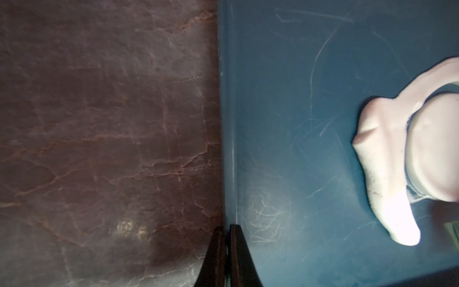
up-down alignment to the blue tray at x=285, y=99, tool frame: Up 6.6 cm
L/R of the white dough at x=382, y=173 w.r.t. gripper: Right
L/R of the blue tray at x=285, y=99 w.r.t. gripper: Right
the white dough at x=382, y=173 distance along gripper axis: 2.2 cm
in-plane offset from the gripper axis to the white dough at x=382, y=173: Right 10.1 cm, up 2.4 cm
